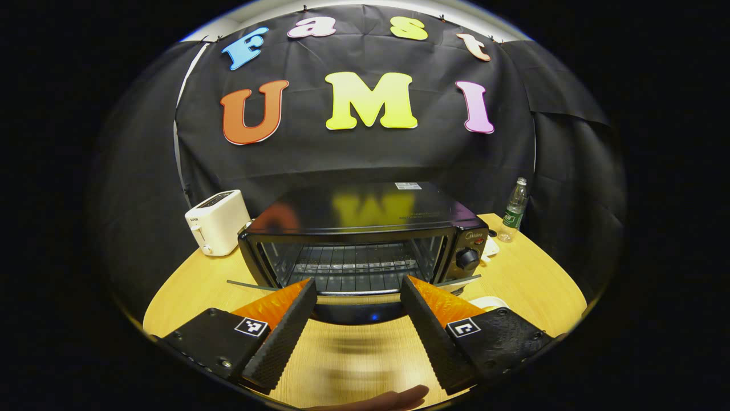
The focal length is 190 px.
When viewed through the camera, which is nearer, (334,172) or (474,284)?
(474,284)

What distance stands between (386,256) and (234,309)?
34.1cm

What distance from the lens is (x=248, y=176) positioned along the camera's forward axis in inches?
22.72

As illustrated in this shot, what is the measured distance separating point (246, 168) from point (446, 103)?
79.8cm

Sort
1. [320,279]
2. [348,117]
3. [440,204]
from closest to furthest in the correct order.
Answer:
[440,204], [320,279], [348,117]

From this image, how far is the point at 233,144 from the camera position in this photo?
0.524m

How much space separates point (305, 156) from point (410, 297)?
58.4cm

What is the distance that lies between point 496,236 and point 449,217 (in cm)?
37.7

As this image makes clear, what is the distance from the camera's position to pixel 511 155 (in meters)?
0.600

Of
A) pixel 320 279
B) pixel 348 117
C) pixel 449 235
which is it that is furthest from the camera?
pixel 348 117

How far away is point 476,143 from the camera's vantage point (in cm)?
58.1

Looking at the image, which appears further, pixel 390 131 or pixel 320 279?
pixel 390 131

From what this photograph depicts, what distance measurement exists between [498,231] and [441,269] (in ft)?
1.291

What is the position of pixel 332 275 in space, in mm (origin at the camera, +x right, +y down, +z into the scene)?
(-54, 136, 309)

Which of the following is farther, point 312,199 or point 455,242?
point 312,199

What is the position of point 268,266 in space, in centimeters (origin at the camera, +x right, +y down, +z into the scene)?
(-12.9, 8.9, 21.7)

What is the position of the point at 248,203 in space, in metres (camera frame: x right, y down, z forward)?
(-0.442, -0.026, 0.614)

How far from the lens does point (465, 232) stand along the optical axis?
0.621 ft

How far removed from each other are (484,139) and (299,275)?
81.8 centimetres

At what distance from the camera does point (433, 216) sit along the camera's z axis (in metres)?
0.215

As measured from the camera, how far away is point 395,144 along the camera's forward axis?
57.9 cm

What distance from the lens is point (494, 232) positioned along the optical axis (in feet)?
1.488

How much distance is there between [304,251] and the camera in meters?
0.365
